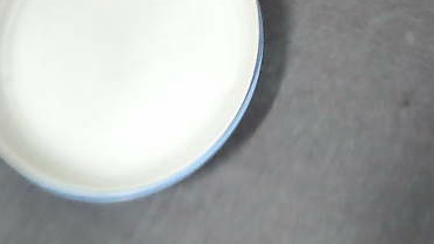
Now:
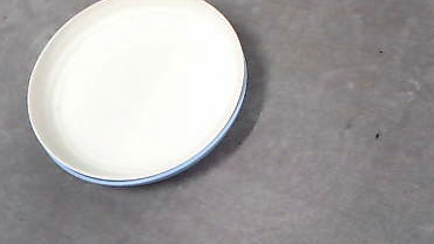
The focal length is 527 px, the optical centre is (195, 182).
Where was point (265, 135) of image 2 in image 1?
[291, 115]
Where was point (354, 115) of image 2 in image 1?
[414, 85]
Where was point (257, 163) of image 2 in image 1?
[280, 157]
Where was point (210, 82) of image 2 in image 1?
[213, 36]
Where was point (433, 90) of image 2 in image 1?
out of view
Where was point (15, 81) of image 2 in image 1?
out of view
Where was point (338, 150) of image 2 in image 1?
[390, 140]
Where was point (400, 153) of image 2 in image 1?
out of view
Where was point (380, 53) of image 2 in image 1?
out of view
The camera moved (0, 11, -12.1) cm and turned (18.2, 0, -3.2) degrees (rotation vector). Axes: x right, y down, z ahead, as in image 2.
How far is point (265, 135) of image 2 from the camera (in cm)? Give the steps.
Same point in image 1: (291, 115)
Lens distortion: small
Without the rotation = (291, 115) rotated by (-18.2, 0, 3.2) degrees = (291, 290)
Disparity in y = 290 − 135 = 155 px
Pixels from centre = 290 − 182 = 108 px
Depth = (focal length × move down − pixels from centre × move ahead) ÷ disparity = (527 × 11 − 108 × (-12.1)) ÷ 155 = (5797 − (-1306.8)) ÷ 155 = 7103.8 ÷ 155 = 45.8 cm
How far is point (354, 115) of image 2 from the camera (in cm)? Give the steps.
Same point in image 1: (414, 85)
Lens distortion: small
Without the rotation = (414, 85) rotated by (-18.2, 0, 3.2) degrees = (414, 266)
Disparity in y = 266 − 115 = 151 px
Pixels from centre = 266 − 182 = 84 px
Depth = (focal length × move down − pixels from centre × move ahead) ÷ disparity = (527 × 11 − 84 × (-12.1)) ÷ 151 = (5797 − (-1016.4)) ÷ 151 = 6813.4 ÷ 151 = 45.1 cm
